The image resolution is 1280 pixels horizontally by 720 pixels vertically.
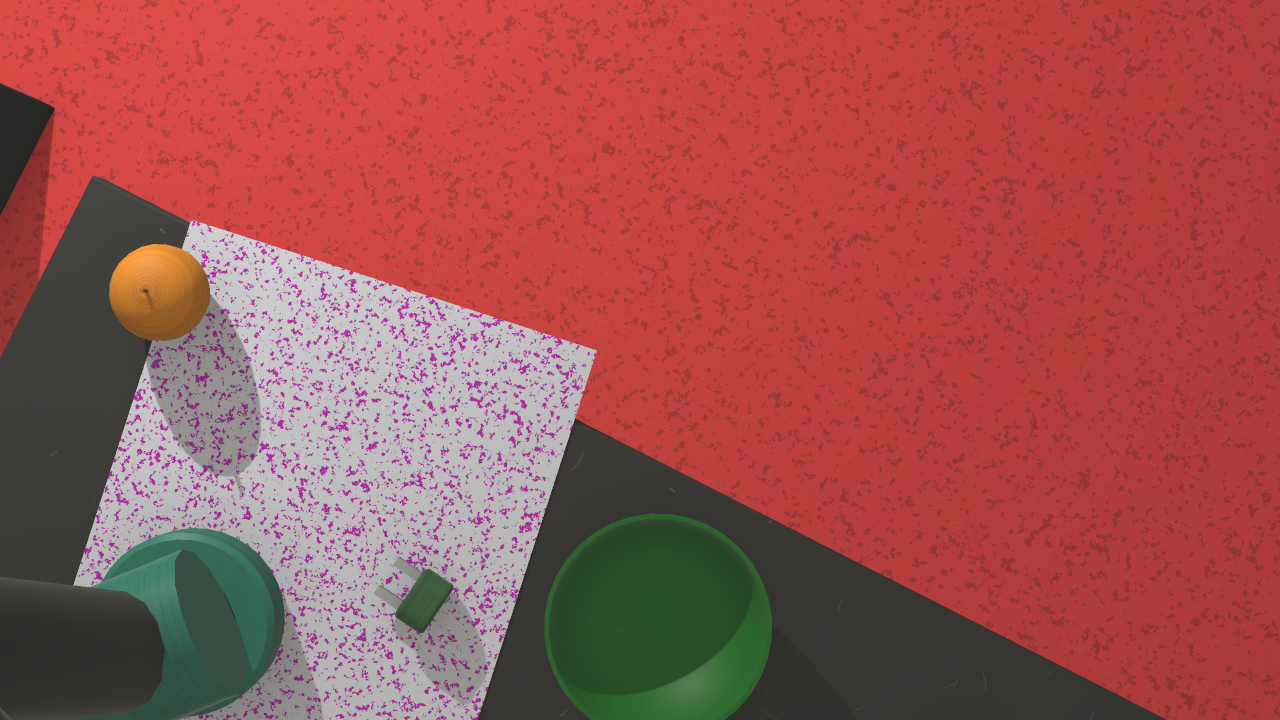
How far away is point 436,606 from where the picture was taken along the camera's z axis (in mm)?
1017

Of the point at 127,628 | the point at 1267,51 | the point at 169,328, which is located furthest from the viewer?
the point at 1267,51

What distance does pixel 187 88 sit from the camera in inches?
68.00

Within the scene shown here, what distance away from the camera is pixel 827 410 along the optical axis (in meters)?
1.728

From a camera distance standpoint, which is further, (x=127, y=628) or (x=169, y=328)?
(x=169, y=328)

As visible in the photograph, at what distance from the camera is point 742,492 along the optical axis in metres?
1.728

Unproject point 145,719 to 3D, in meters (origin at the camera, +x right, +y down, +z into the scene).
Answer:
(-0.273, 0.199, 0.886)

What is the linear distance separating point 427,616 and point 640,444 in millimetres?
727

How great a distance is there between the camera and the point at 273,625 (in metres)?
1.010

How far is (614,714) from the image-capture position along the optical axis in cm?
100.8

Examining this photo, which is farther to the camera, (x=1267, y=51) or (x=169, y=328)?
(x=1267, y=51)

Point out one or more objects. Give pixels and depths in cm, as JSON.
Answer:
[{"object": "charger", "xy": [418, 597], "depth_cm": 101.7}]

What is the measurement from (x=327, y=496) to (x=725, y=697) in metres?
0.287

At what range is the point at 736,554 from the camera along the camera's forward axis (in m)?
0.999

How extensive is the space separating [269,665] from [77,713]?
23.2 centimetres

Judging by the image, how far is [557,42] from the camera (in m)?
1.727

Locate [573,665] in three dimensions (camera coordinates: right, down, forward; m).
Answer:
(-0.042, 0.194, 1.015)

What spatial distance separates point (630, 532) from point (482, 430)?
0.118 m
